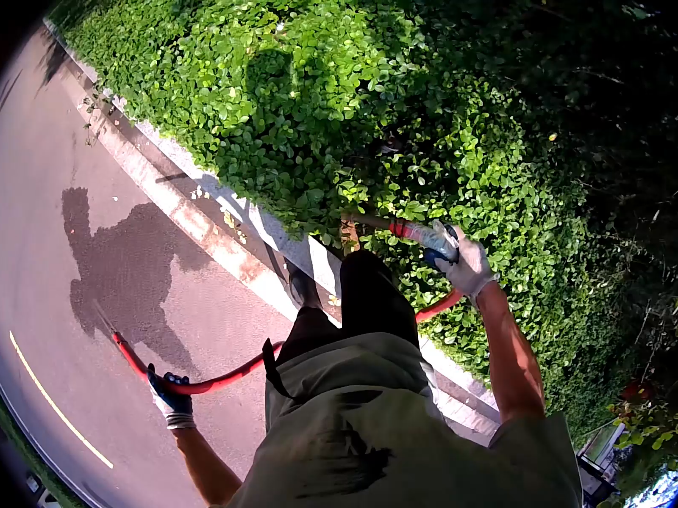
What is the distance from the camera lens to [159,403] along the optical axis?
0.386m

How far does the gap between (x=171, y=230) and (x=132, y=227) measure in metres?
0.292

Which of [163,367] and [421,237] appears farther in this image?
[163,367]

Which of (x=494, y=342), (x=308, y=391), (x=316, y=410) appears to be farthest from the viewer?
(x=308, y=391)

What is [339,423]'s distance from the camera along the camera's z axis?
10.58 inches

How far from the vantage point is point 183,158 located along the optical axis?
103.7 cm

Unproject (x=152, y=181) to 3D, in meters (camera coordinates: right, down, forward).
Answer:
(-1.020, -0.401, 1.114)

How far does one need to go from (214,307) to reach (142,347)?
2.011 feet

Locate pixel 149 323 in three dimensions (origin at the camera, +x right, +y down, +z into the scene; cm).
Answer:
(-108.3, 37.6, 114.8)

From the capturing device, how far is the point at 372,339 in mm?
493

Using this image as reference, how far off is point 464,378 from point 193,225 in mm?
1730

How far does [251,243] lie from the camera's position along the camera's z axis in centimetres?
122.2

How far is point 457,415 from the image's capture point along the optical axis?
1.387 metres

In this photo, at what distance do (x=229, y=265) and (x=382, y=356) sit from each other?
0.995m

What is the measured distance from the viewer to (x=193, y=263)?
1.191 m

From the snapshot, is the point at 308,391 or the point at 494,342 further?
the point at 308,391

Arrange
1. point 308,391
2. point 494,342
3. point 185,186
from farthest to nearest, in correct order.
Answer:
1. point 185,186
2. point 308,391
3. point 494,342

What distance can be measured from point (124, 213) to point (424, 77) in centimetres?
162.9

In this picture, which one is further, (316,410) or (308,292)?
(308,292)

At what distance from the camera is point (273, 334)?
1.271 m

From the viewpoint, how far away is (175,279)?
1179mm

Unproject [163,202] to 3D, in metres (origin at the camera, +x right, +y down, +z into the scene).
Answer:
(-0.935, -0.279, 1.139)

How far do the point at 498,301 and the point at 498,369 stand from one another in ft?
0.377
